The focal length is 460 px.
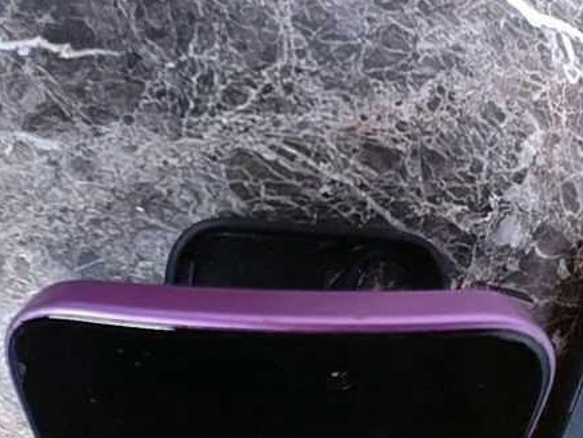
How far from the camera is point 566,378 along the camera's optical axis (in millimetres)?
122

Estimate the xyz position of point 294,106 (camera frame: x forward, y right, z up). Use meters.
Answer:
(0.134, 0.001, 0.034)

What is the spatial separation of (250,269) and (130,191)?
4.2cm

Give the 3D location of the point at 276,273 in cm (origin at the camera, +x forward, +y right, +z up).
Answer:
(12.6, -0.4, -1.5)

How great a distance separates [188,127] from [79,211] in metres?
0.041

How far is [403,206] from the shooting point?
0.132 meters

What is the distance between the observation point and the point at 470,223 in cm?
13.2

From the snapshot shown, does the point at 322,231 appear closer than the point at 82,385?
No

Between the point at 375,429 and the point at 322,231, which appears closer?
the point at 375,429

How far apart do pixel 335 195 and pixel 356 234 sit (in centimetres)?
1.3

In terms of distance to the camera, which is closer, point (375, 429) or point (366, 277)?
point (375, 429)

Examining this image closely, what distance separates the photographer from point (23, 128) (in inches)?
5.03

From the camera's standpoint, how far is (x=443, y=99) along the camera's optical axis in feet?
0.450

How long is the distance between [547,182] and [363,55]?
74mm

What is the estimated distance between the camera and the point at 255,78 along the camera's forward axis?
134mm

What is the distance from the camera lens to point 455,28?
0.141 meters

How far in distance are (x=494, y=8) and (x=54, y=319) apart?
0.542ft

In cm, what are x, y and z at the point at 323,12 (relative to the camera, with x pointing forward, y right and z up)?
(13.9, 1.1, 6.7)

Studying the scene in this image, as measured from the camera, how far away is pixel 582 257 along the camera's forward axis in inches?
5.26

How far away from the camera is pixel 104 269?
12.4 cm
